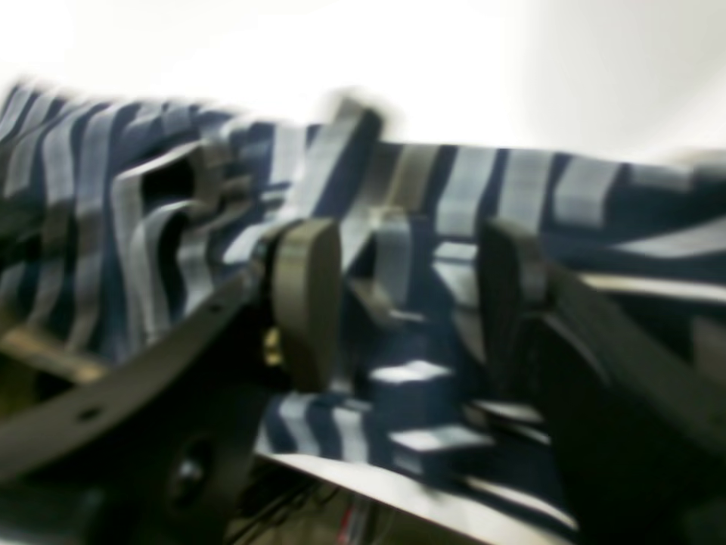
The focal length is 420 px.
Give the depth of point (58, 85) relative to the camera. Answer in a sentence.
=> In this image, the depth of point (58, 85) is roughly 29.9 cm.
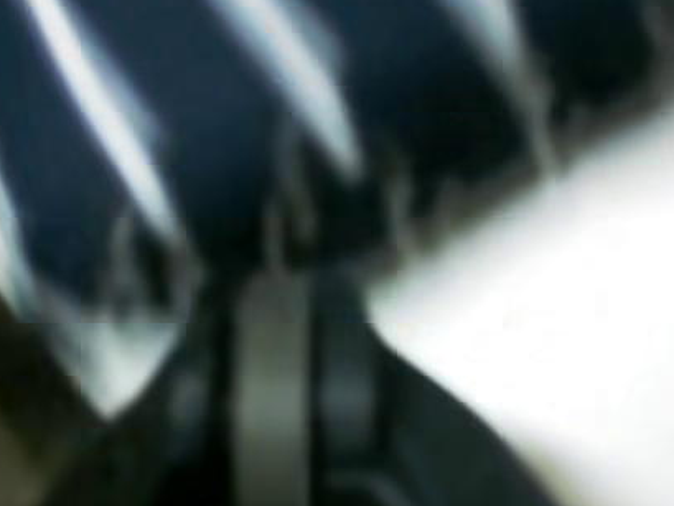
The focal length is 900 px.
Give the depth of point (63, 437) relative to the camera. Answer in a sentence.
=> In this image, the depth of point (63, 437) is roughly 101.5 cm.
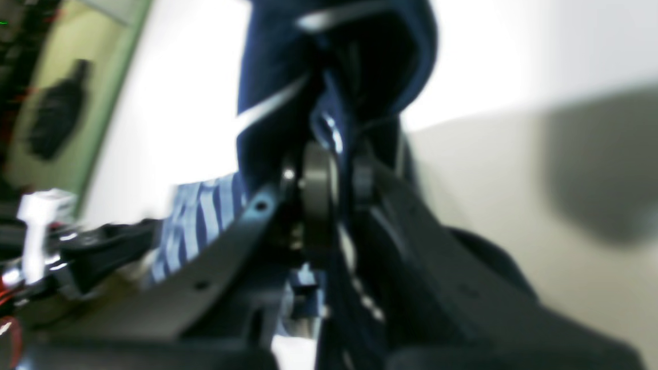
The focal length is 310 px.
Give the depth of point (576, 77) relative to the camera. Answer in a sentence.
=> In this image, the depth of point (576, 77) is roughly 17.7 cm.
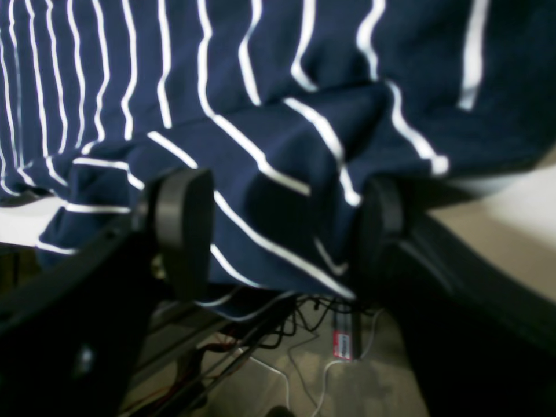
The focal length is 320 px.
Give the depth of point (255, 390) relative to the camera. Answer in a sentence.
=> In this image, the depth of point (255, 390) is roughly 106.4 cm.
